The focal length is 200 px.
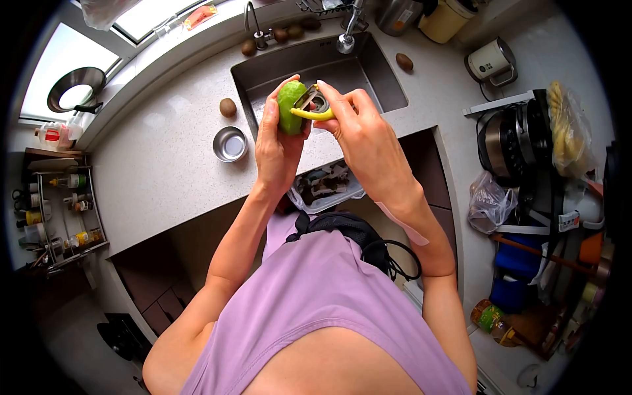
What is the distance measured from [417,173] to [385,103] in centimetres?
36.6

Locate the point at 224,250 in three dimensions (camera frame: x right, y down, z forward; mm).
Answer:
(-146, 97, 307)

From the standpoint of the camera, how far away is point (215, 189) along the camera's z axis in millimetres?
593

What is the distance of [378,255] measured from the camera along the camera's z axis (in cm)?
42.6

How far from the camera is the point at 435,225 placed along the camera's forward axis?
0.234 m

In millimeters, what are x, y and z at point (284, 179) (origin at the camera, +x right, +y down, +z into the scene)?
(-37, -18, 274)

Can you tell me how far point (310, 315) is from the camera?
0.212 meters

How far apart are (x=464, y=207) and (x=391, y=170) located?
2.354 feet

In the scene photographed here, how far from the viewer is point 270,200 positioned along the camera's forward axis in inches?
10.86

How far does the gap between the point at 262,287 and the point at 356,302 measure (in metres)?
0.136

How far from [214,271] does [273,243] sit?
8.07 inches

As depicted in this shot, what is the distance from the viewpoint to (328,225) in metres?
0.481

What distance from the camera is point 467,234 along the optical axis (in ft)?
2.137

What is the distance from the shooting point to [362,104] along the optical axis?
7.45 inches

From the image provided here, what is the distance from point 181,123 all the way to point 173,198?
0.263 metres

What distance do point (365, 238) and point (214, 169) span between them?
1.595 ft

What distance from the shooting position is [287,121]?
0.227 metres

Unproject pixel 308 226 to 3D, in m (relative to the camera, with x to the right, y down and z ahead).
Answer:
(-0.009, 0.081, 0.484)
